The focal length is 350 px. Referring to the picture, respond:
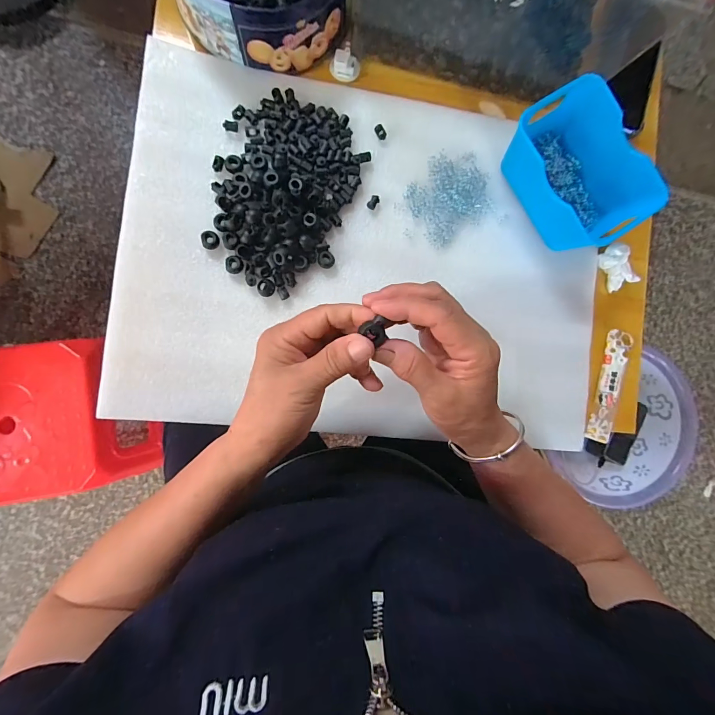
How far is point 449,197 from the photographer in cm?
37.8

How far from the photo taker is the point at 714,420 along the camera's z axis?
38.18 inches

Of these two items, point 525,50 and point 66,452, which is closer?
point 525,50

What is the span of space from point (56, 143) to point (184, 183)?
0.81m

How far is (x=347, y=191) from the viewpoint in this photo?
0.37 metres

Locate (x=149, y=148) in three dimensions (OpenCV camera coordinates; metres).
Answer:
(-0.206, -0.207, 0.343)

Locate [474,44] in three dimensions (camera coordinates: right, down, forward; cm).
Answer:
(12.5, -33.6, 37.1)

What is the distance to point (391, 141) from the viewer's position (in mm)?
383

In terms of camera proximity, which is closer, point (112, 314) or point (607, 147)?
point (112, 314)

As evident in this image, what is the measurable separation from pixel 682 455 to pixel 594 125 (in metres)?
0.63

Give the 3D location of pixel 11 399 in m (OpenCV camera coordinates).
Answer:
(-0.541, 0.066, 0.541)

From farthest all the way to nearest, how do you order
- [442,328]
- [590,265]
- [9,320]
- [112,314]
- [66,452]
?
[9,320] → [66,452] → [590,265] → [112,314] → [442,328]

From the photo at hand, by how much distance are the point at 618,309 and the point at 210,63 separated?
1.748ft

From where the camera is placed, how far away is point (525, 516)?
273mm

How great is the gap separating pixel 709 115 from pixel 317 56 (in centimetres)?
127.7

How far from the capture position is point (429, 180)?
0.38m

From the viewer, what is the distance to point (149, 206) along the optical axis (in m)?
0.34

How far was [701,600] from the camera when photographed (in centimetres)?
94.3

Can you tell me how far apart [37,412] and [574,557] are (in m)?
0.73

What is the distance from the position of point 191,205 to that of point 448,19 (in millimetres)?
332

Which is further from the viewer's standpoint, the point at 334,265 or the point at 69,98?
the point at 69,98

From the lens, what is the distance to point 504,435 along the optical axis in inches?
10.50

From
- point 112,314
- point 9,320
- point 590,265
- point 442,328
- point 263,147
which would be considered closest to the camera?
point 442,328
